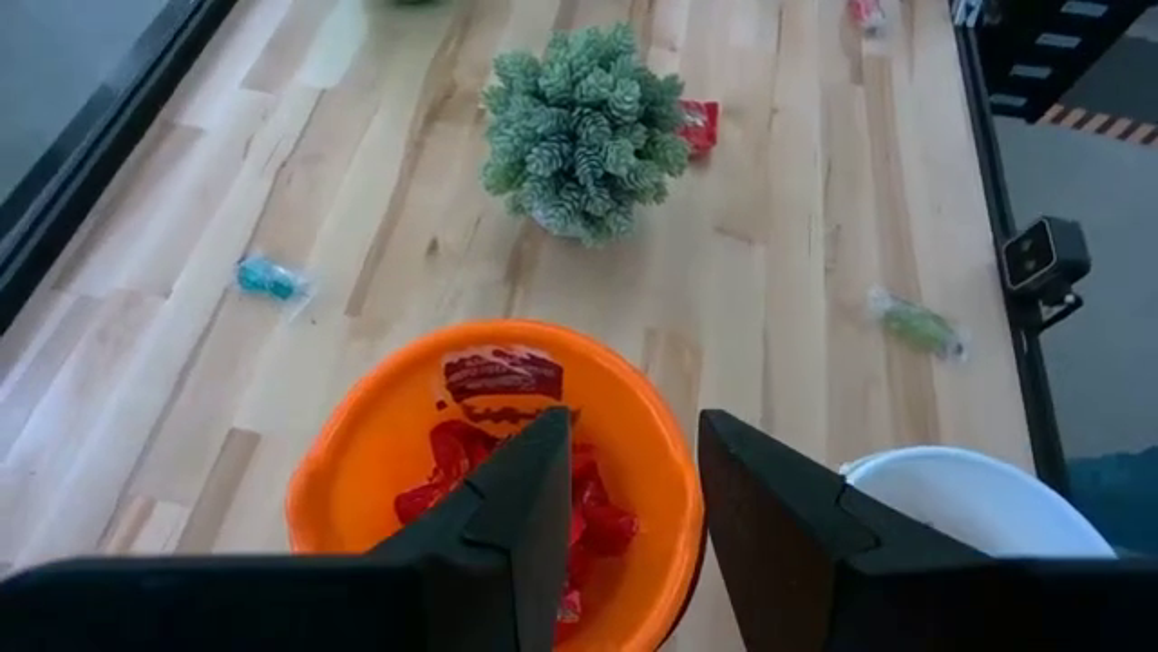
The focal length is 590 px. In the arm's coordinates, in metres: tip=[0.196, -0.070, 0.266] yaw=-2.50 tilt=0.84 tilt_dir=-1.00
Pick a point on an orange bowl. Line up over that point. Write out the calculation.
Orange bowl: at (362, 462)
Going straight down, the gripper lands at: (565, 576)
Gap right in the image ≈ -0.101 m
Gap up in the image ≈ 0.039 m
Image right, in the arm's axes = (cos(yaw), sin(yaw)) = (cos(-2.50), sin(-2.50)) = (-0.801, -0.598)
Image up, in the arm's axes = (-sin(yaw), cos(yaw)) = (0.598, -0.801)
Move = gap right × image right + gap up × image up = -0.101 × (-0.801, -0.598) + 0.039 × (0.598, -0.801) = (0.104, 0.029) m
Target = tip + move = (0.196, -0.070) + (0.104, 0.029) = (0.300, -0.041) m
Length of the move = √(0.104² + 0.029²) = 0.108 m
Lined up already (within 0.02 m)? 0.108 ≥ 0.02, so no
